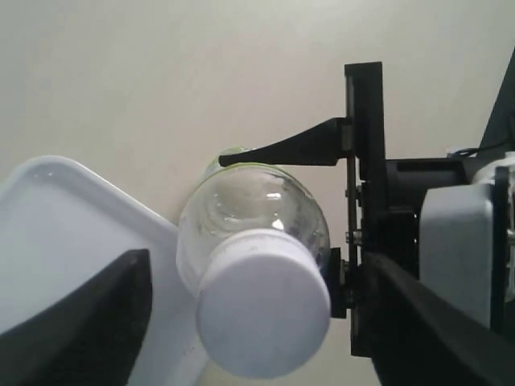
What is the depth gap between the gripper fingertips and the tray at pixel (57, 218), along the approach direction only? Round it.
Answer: Roughly 0.16 m ahead of the tips.
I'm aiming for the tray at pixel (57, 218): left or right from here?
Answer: Left, judging by the image.
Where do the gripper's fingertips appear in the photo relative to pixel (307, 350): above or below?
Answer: In the photo, the gripper's fingertips are above pixel (307, 350).
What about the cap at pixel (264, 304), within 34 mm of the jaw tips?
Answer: Yes.
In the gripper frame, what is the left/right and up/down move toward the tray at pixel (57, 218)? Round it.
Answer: You'd move 0.15 m left and 0.06 m down.
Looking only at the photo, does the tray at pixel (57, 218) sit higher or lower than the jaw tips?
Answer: In the photo, the tray at pixel (57, 218) appears higher than the jaw tips.
